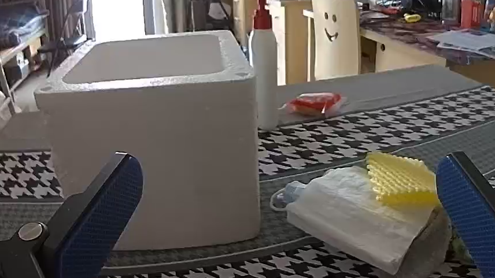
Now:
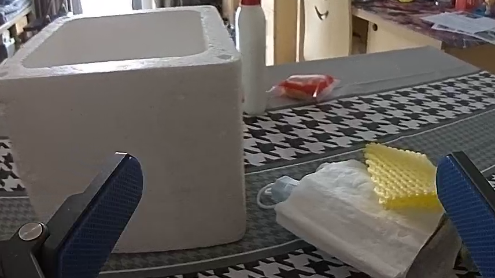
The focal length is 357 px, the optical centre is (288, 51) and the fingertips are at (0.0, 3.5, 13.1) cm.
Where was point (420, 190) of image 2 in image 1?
[412, 188]
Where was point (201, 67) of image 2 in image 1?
[221, 83]
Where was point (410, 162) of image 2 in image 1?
[407, 166]
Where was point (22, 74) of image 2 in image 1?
[64, 88]
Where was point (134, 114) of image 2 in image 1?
[164, 123]
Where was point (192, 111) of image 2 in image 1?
[214, 121]
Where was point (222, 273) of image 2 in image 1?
[239, 265]
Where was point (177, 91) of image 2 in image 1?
[199, 104]
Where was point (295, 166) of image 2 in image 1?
[305, 174]
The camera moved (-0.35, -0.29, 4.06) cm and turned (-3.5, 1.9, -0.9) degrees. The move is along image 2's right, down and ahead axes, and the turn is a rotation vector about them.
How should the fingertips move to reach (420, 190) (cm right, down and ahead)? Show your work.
Match in image 1: (412, 188)
Lens distortion: large, but it mostly cancels out here
Without the rotation = (412, 188) rotated by (3.5, -1.9, 0.9) degrees = (395, 164)
Parallax in y = 164 - 190 = -26 px
Pixels from centre = 164 - 51 = 113 px
Depth = (focal length × move down - pixels from centre × move ahead) / parallax = (357 × (-0.29) - 113 × 4.06) / (-26) = (-103.53 - 458.78) / (-26) = -562.31 / (-26) = 21.6 cm
Right of the camera ≈ 8.9 cm
Down from the camera ≈ 9.4 cm
From the fingertips = (right, down, depth) - fingertips = (8.9, 9.4, 21.6) - (0.0, 3.5, 13.1) = (8.9, 5.9, 8.5) cm
If I closed now, would that point be between the fingertips? no
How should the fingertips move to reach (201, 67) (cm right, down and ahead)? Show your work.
Match in image 1: (221, 83)
Lens distortion: small
Without the rotation = (221, 83) rotated by (3.5, -1.9, 0.9) degrees = (209, 60)
Parallax in x = 209 - 201 = 8 px, too small to triangulate
Depth ≈ 20.3 cm
Right of the camera ≈ -5.1 cm
Down from the camera ≈ 0.9 cm
From the fingertips = (right, down, depth) - fingertips = (-5.1, 0.9, 20.3) - (0.0, 3.5, 13.1) = (-5.1, -2.6, 7.2) cm
If I closed now, would that point be between the fingertips? no
